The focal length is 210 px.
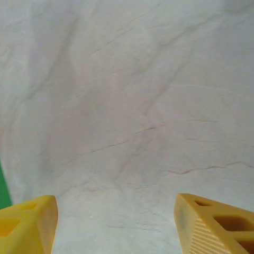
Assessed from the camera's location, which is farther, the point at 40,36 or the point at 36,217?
the point at 40,36

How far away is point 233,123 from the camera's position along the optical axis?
0.571ft

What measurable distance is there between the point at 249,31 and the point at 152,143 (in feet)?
0.41

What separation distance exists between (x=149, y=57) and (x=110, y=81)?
5.7 centimetres

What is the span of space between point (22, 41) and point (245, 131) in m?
0.39

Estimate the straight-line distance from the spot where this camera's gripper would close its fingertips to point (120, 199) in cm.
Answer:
16.8

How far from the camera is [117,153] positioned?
0.25 metres

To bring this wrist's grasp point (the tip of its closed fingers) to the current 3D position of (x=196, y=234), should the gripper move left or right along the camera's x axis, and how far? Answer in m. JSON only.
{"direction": "right", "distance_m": 0.029}

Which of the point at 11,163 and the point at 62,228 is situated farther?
the point at 11,163

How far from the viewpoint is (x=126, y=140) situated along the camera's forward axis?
241 mm

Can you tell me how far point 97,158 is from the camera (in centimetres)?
27.3

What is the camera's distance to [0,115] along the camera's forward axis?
461 millimetres

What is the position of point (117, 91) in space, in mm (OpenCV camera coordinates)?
(-12, -42, 245)

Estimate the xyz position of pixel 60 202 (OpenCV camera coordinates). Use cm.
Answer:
(-10.9, 12.3, 33.2)

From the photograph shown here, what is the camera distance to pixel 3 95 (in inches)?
17.58

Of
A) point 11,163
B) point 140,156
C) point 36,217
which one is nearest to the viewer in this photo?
point 36,217

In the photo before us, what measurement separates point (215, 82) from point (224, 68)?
0.041 ft

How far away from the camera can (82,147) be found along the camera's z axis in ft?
0.95

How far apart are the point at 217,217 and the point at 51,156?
0.31 metres

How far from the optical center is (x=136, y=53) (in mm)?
226

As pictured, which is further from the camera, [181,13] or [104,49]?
[104,49]

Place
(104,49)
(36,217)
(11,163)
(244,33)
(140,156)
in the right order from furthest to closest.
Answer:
1. (11,163)
2. (104,49)
3. (140,156)
4. (244,33)
5. (36,217)

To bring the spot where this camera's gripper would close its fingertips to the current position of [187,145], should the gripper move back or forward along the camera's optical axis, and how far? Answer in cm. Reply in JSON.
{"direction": "forward", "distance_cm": 10.6}

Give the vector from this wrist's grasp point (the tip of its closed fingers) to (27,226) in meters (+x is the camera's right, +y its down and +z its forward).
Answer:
(-0.027, -0.004, -0.029)

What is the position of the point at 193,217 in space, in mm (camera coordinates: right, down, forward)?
(23, 32, 75)

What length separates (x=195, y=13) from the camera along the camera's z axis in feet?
0.61

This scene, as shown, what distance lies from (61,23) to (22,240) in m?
0.31
